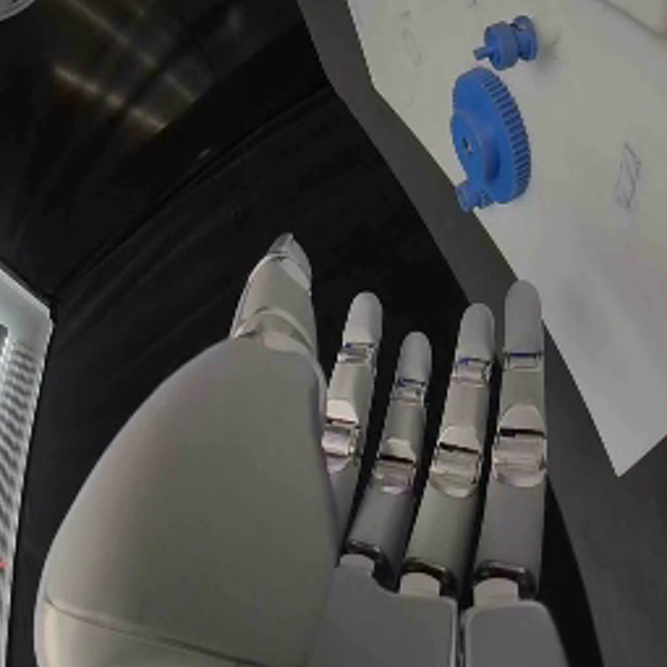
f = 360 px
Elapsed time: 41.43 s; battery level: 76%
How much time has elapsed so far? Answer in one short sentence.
The elapsed time is 41.43 s.
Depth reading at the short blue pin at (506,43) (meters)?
0.101 metres.
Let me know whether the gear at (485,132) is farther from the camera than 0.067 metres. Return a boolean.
True
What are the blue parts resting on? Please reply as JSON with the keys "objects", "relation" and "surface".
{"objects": "blue parts", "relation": "on", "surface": "white sheet"}
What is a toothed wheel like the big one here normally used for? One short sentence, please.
It is used to pass turning motion from one part of a machine to another.
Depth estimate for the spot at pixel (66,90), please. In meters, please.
0.763 metres.
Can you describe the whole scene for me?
A grey robotic hand with jointed fingers reaches up from the bottom of the view over a dark surface. At the upper right, a few blue parts, including a large toothed wheel, lie on a white sheet with faint outlines drawn on it. Part of a pale object with a ridged or slotted area shows at the left edge.
